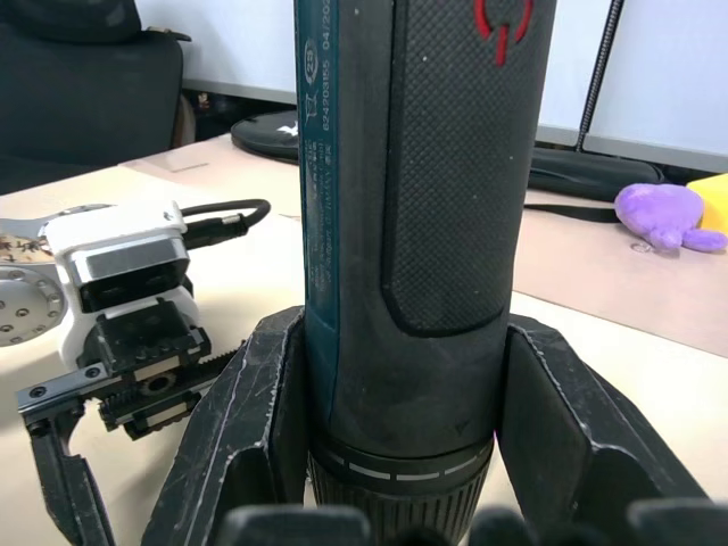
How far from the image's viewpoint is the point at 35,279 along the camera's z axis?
0.725 ft

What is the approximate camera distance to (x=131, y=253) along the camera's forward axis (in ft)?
0.538

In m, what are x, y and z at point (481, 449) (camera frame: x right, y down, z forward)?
(0.021, 0.033, 0.081)

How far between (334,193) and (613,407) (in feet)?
0.161

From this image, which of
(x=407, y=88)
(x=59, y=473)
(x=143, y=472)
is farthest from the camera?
(x=143, y=472)

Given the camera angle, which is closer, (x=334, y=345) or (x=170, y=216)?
(x=334, y=345)

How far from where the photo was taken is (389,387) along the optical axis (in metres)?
0.071

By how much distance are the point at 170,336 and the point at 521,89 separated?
175mm

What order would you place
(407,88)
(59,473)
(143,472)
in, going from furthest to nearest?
(143,472)
(59,473)
(407,88)

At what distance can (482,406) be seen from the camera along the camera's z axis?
7.7 centimetres

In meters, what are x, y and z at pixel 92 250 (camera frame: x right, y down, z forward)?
(-0.099, -0.007, 0.160)

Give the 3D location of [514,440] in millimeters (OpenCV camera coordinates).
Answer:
(26, 30, 78)

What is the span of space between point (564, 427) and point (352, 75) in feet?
0.182

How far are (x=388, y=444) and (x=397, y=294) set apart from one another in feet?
0.088

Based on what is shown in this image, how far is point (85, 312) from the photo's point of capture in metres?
0.181

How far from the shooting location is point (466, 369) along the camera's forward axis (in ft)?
0.237

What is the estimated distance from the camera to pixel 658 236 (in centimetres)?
42.9

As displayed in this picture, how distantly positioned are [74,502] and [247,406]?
13.1 centimetres

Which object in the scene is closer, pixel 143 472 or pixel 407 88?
pixel 407 88

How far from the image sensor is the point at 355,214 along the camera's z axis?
0.064 metres

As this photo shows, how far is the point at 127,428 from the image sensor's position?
202 millimetres

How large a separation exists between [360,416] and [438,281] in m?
0.026

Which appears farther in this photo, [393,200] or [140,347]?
[140,347]
